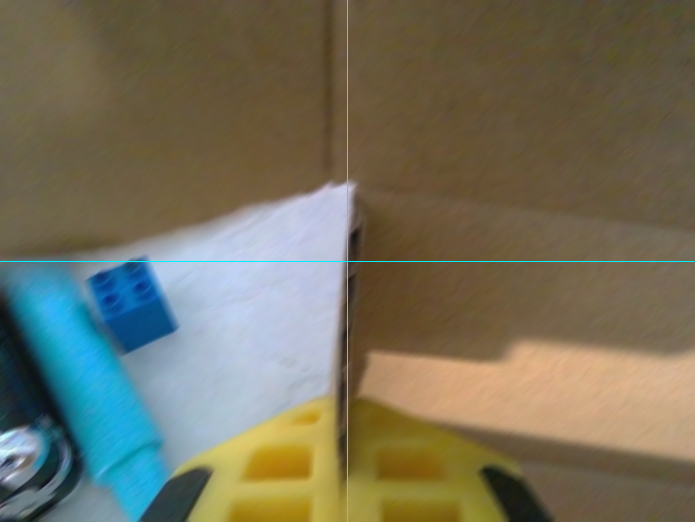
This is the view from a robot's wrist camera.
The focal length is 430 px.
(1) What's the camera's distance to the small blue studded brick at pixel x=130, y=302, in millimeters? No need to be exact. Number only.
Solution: 225
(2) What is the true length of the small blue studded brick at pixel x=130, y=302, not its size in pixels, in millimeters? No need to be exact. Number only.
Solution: 47
